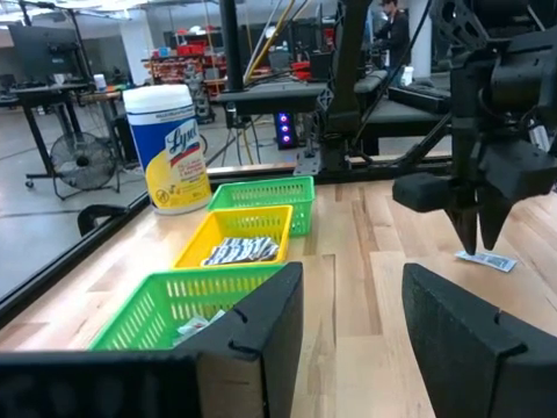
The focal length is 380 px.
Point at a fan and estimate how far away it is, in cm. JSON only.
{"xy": [82, 157], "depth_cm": 344.8}
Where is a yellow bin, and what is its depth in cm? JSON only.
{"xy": [248, 222], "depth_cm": 56.8}
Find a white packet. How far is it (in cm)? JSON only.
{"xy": [496, 261], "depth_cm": 48.3}
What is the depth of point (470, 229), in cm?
43.5
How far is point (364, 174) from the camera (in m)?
0.800
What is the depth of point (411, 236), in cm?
56.1
